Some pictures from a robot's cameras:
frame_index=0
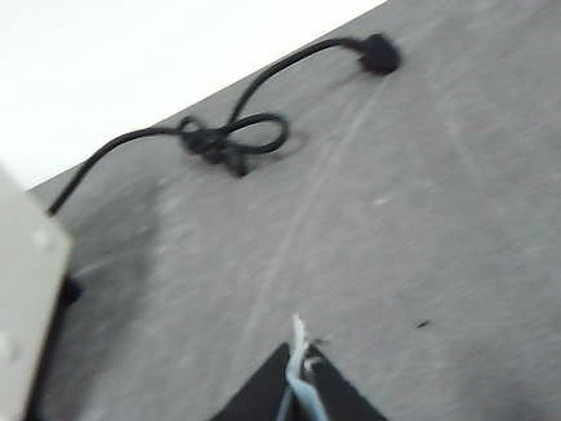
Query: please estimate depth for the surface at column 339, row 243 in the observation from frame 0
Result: 37.0 cm
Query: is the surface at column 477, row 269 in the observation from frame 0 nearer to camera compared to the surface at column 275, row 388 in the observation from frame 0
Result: No
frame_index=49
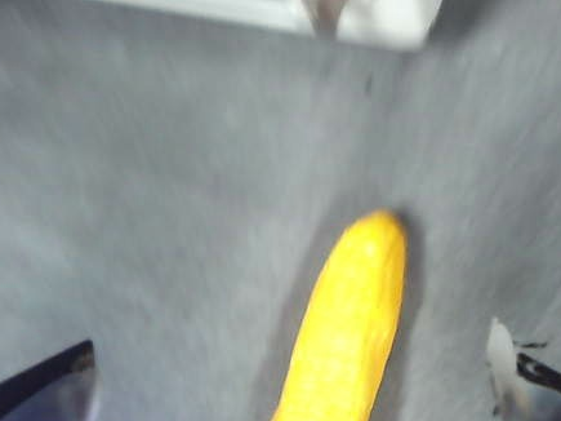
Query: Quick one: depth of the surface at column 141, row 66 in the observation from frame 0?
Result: 72.3 cm
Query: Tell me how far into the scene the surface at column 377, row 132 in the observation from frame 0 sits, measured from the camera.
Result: 46.9 cm
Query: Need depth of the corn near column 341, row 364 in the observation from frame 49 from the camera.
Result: 23.5 cm
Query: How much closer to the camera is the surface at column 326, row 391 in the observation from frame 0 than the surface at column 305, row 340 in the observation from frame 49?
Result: 14.5 cm
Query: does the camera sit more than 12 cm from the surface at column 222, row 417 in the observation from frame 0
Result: No
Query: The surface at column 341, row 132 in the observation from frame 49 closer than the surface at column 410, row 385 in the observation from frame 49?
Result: No
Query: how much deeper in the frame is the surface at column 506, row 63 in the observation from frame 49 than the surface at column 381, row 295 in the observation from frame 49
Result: 3.8 cm
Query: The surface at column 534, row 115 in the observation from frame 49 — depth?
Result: 27.1 cm
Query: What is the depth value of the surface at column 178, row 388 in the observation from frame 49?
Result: 28.9 cm
